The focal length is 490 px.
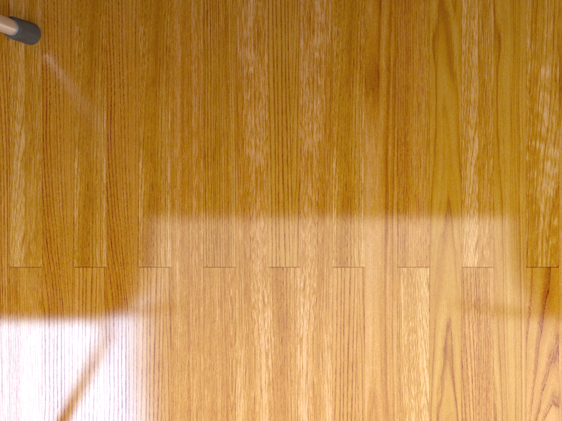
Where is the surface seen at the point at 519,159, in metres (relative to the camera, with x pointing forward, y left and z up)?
(0.39, -0.19, 0.04)

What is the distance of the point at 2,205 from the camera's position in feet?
1.29

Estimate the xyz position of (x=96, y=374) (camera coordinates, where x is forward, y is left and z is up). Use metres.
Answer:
(0.39, 0.15, -0.13)

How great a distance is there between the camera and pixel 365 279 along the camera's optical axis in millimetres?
392

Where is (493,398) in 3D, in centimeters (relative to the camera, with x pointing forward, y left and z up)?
(39, -17, -15)

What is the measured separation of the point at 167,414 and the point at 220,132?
0.23m

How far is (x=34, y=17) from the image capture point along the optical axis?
1.29 ft

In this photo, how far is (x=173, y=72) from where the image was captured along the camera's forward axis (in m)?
0.39

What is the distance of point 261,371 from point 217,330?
0.16 feet

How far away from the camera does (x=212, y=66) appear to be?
15.4 inches

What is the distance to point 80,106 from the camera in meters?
0.39

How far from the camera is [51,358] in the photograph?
0.39 m

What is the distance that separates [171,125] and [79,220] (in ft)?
0.35

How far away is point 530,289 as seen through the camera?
39 centimetres

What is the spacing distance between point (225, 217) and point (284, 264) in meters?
0.06

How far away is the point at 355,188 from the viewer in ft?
1.29

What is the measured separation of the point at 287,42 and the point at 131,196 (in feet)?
0.58

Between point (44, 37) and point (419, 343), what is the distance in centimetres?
39
